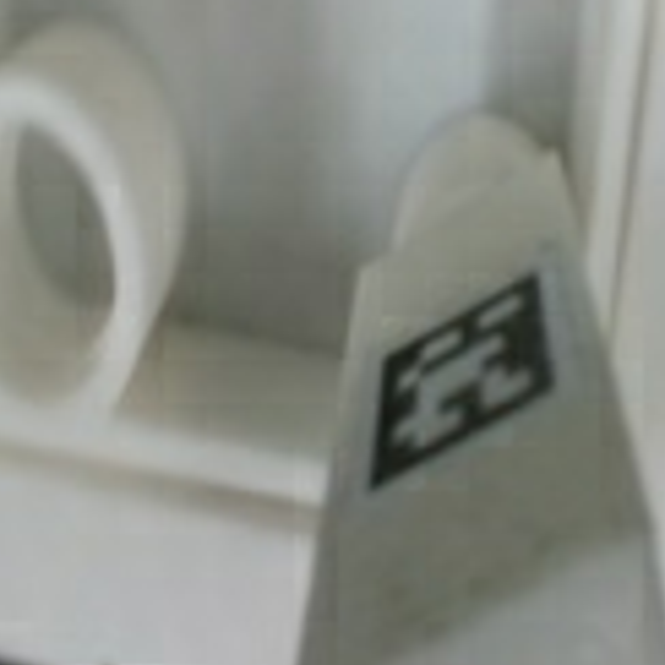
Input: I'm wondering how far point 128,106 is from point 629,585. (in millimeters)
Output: 99
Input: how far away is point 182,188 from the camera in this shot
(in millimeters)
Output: 153
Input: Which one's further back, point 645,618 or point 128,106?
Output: point 128,106
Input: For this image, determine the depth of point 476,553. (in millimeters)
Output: 73
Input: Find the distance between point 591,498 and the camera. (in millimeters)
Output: 71
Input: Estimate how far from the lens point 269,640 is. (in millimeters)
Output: 142
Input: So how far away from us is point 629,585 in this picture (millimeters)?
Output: 65
